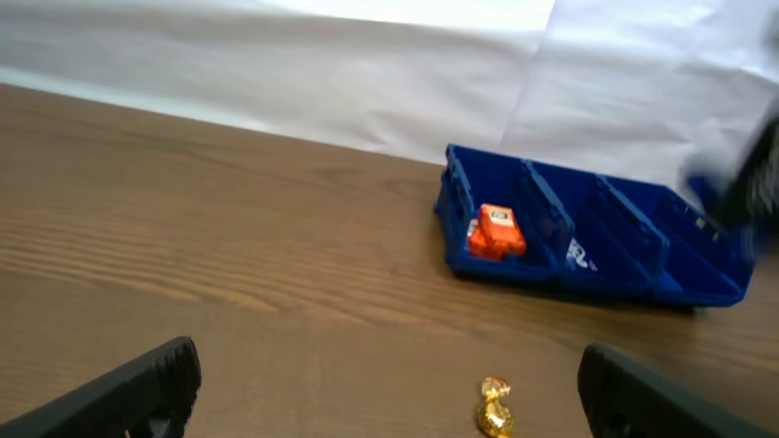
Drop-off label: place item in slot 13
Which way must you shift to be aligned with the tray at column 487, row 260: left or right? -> Pretty sure it's right.
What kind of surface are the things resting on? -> A brown wood-grain tabletop
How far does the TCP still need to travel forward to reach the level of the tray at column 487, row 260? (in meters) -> Roughly 0.255 metres ahead of the tips.
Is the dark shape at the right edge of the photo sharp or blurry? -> Blurry
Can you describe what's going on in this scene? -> A blue container with several compartments sits on a brown wood-grain table in front of a white sheet-like backdrop. One compartment holds orange-red packaged items, and a shiny gold wrapped item lies on the table nearer the camera. Two dark gripper fingers reach in from the bottom corners, and a blurry dark shape is at the right edge.
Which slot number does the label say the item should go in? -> Slot 13
